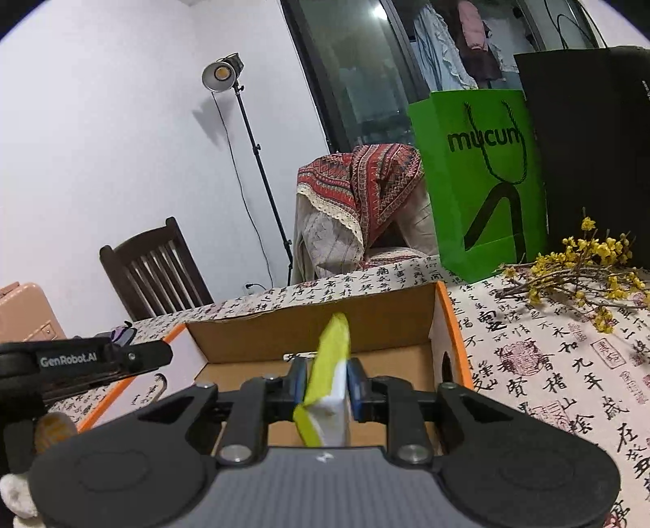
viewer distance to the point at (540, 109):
11in.
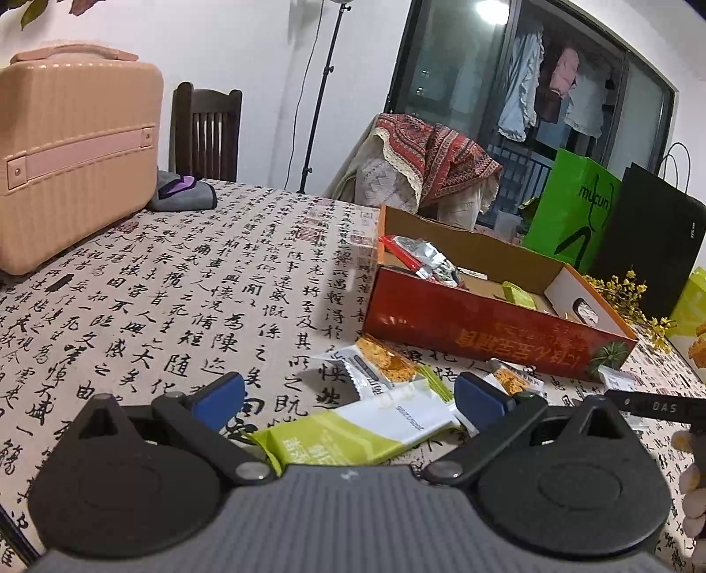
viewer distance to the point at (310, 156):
66in.
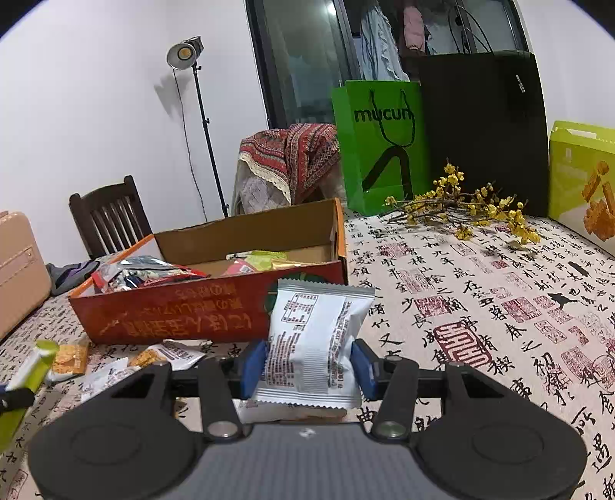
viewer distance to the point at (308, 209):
17in.
